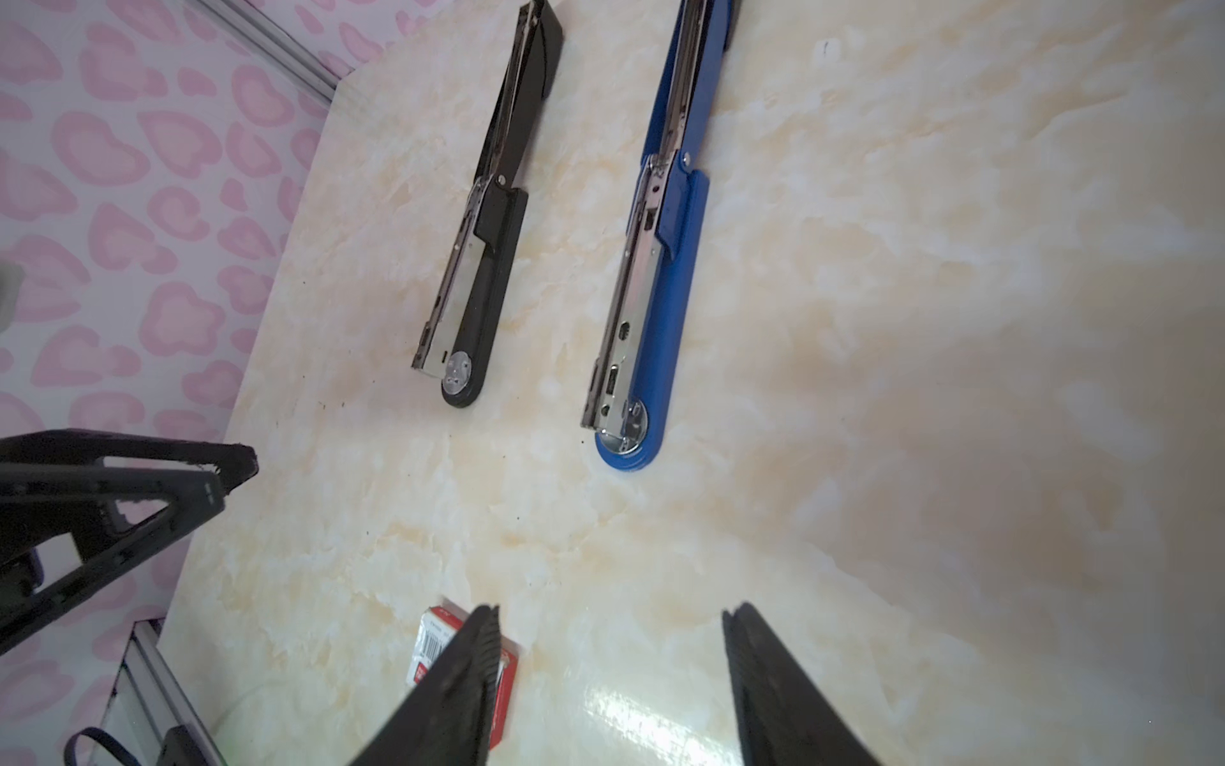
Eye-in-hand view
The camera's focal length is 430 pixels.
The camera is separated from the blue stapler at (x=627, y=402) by 8.0 in.
